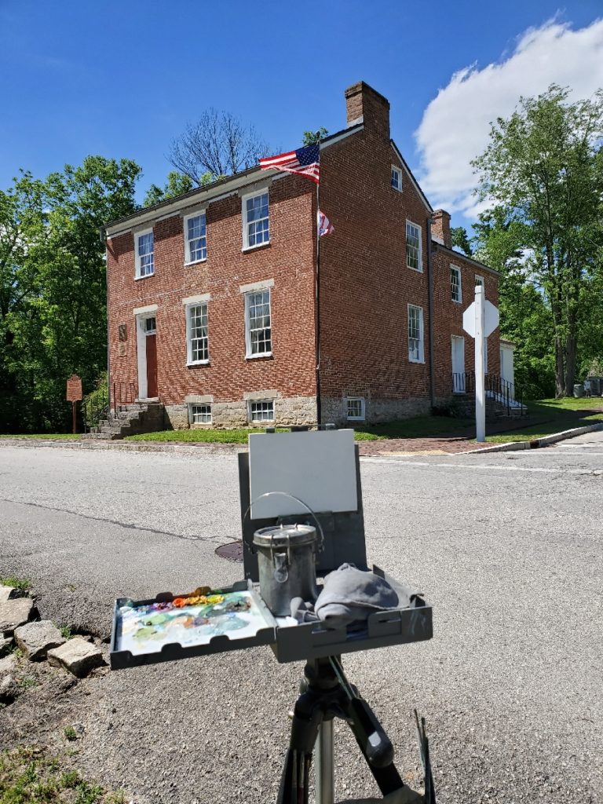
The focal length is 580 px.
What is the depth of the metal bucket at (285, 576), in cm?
170.3
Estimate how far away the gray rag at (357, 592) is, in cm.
156.6
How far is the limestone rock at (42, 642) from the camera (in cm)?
342.1
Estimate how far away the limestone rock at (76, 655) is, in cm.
315.8
